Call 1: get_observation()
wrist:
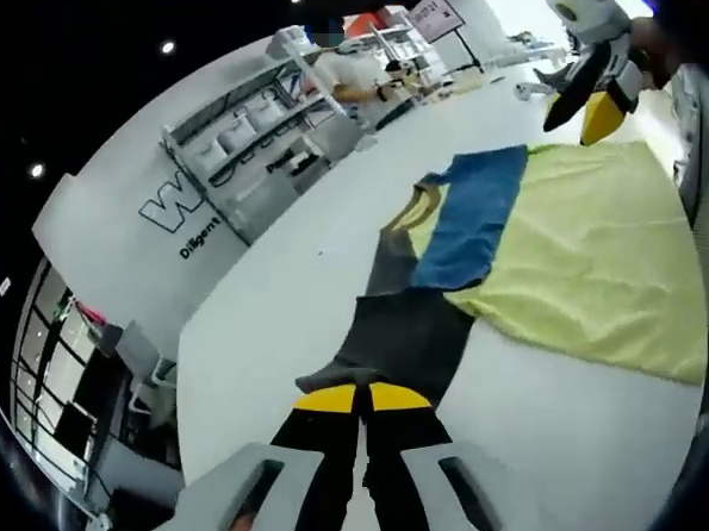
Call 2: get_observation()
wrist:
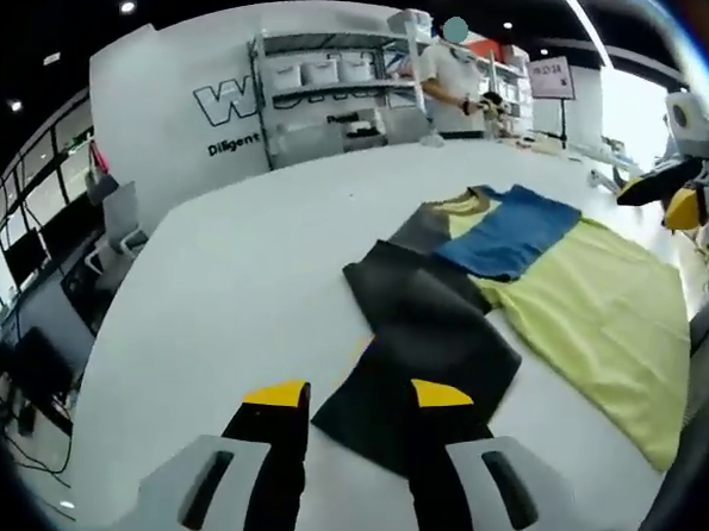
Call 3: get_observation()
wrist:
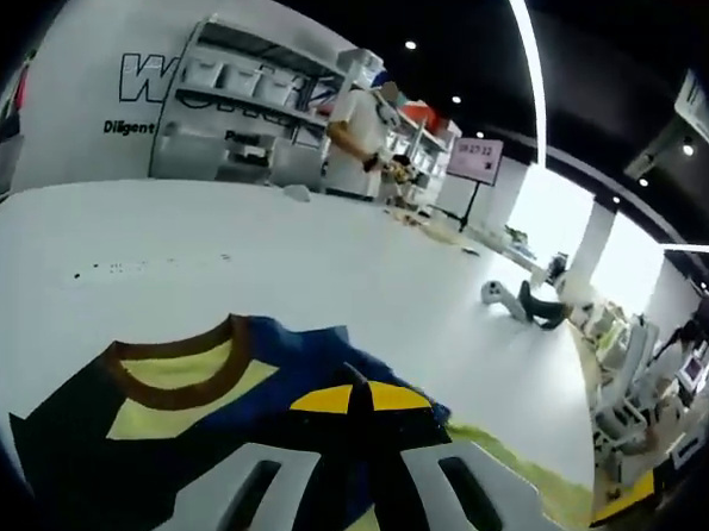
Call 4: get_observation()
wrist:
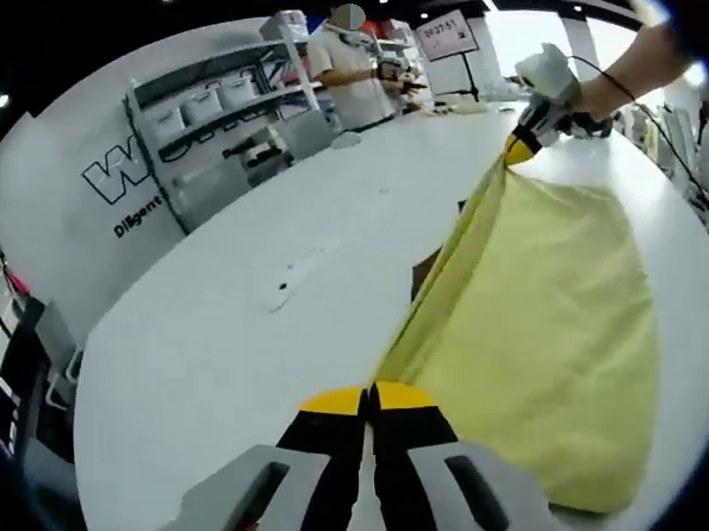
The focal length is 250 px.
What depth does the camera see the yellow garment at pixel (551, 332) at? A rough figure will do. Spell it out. twelve centimetres
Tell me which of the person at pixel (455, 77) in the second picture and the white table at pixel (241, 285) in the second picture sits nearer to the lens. the white table
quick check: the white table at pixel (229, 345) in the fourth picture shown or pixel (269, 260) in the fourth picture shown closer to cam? the white table at pixel (229, 345) in the fourth picture shown
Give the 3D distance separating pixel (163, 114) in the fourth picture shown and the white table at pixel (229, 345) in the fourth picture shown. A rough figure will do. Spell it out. one hundred ninety-six centimetres
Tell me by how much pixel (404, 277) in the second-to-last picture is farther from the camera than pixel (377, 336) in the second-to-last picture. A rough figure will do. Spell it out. twenty-one centimetres
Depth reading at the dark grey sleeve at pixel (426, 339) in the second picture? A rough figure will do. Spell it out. sixteen centimetres
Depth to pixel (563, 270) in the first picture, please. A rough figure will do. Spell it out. seventeen centimetres
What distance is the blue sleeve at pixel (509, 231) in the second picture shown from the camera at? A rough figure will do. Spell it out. twenty-nine centimetres
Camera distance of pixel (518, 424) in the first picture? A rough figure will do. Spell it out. twelve centimetres
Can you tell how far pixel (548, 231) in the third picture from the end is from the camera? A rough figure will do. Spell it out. twenty-seven centimetres
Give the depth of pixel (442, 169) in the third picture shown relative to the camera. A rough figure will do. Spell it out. four hundred forty-two centimetres
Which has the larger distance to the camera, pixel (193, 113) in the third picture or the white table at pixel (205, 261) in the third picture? pixel (193, 113) in the third picture
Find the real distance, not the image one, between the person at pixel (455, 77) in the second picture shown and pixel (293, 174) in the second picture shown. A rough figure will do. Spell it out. one hundred twenty-two centimetres
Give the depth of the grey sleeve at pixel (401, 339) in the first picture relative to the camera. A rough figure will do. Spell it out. twenty-three centimetres
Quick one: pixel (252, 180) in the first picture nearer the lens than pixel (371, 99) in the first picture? no
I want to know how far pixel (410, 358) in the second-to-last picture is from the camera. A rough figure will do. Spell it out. twenty-seven centimetres
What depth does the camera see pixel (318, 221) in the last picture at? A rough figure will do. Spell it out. thirty-eight centimetres
